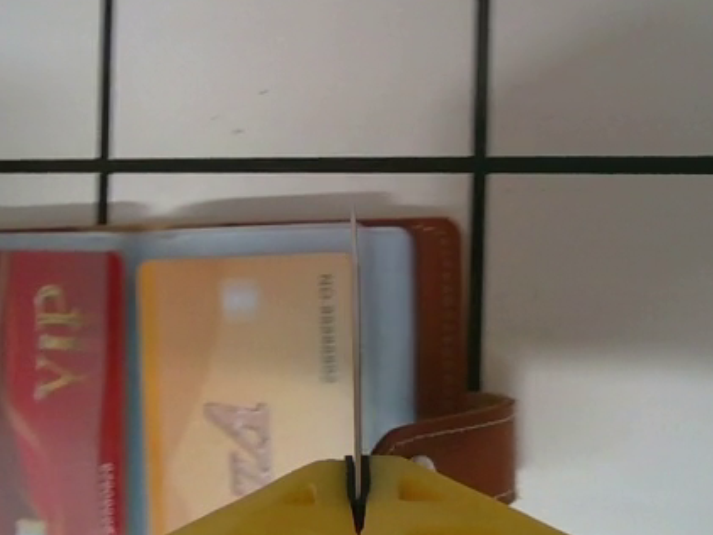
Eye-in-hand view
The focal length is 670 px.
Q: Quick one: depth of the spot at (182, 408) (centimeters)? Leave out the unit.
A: 16.1
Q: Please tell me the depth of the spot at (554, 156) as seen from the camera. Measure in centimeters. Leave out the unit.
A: 15.3
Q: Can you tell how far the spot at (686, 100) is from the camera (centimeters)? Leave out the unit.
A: 14.7
